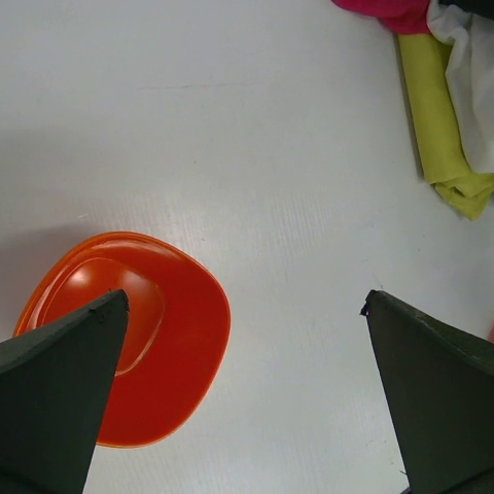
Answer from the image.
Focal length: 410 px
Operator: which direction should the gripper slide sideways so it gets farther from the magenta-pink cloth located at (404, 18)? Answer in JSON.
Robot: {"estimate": "left"}
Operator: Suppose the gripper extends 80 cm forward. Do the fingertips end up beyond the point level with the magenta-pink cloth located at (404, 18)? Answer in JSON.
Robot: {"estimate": true}
